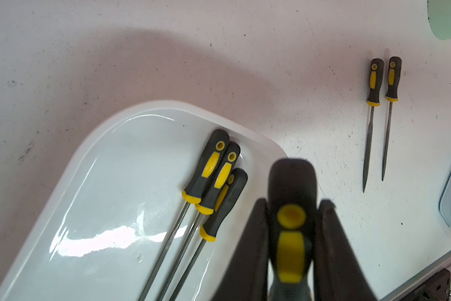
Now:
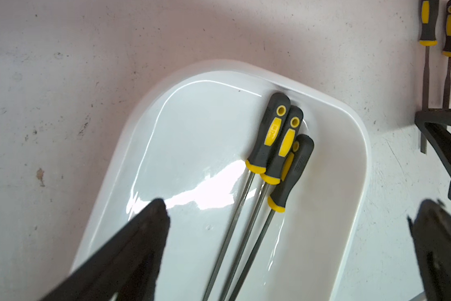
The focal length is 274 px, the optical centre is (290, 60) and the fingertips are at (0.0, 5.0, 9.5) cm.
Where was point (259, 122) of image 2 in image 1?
[198, 155]
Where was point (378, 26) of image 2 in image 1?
[313, 76]
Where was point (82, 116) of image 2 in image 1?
[25, 142]
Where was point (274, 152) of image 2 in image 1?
[210, 184]
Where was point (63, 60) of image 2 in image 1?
[16, 88]
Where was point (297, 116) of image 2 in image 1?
[234, 151]
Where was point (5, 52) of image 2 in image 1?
out of view
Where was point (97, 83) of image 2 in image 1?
[47, 111]
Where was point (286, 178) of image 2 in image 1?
[219, 209]
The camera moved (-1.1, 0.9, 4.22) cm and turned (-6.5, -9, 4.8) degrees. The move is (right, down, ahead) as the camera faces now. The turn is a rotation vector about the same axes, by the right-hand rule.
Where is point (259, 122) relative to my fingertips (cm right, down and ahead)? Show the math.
Same point in image 1: (198, 155)
Lens distortion: small
Corrected for the turn = (198, 155) rotated by (6.5, 9, -4.8) degrees = (252, 124)
Parallax in x = 252 − 259 = -7 px, too small to triangulate
Depth ≈ 22.8 cm
Right of the camera ≈ -2.6 cm
Down from the camera ≈ 4.8 cm
Offset = (right, down, depth) − fingertips = (-2.6, 4.8, 22.8) − (0.0, 5.0, 9.5) = (-2.6, -0.2, 13.3) cm
Between the fingers? no
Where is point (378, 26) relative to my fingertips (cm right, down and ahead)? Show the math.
Same point in image 1: (313, 76)
Lens distortion: small
Corrected for the turn = (313, 76) rotated by (6.5, 9, -4.8) degrees = (357, 41)
Parallax in x = 357 − 378 = -21 px
Pixels from centre = 357 − 290 = 67 px
Depth = (focal length × move right − pixels from centre × move ahead) ÷ parallax = (274 × (-1.1) − 67 × 4.22) ÷ (-21) = (-301.4 − 282.74) ÷ (-21) = -584.14 ÷ (-21) = 27.8 cm
Right of the camera ≈ 9.0 cm
Down from the camera ≈ -3.2 cm
Offset = (right, down, depth) − fingertips = (9.0, -3.2, 27.8) − (0.0, 5.0, 9.5) = (9.0, -8.2, 18.3) cm
Between the fingers? no
